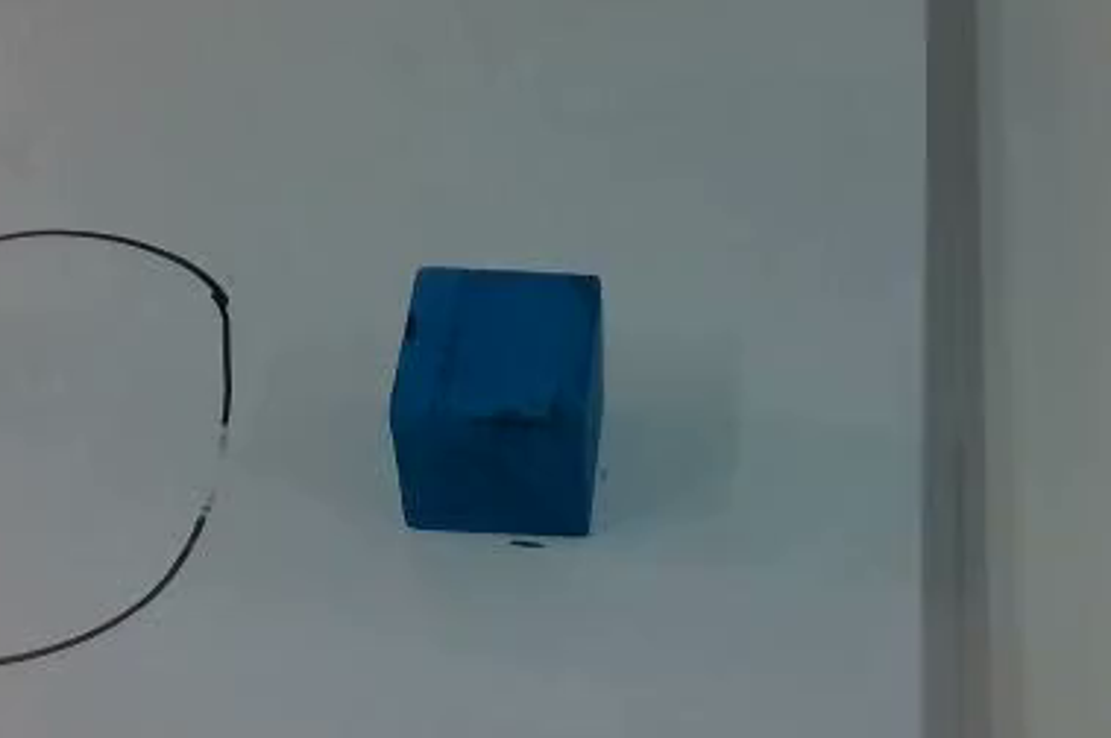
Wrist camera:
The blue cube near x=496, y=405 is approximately 5.2 centimeters in width.
